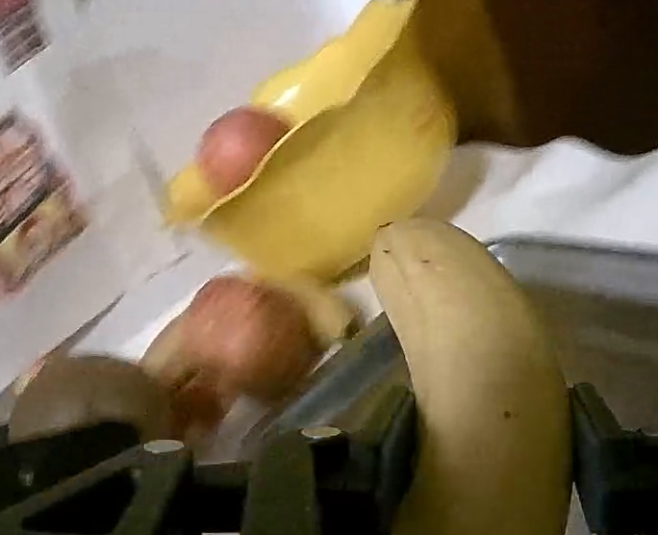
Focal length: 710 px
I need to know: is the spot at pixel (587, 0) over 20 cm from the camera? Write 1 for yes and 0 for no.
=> 1
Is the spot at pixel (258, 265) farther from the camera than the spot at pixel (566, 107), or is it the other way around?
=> the spot at pixel (566, 107)
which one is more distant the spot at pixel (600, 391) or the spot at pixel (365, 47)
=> the spot at pixel (365, 47)
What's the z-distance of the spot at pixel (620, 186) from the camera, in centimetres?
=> approximately 40.5 cm
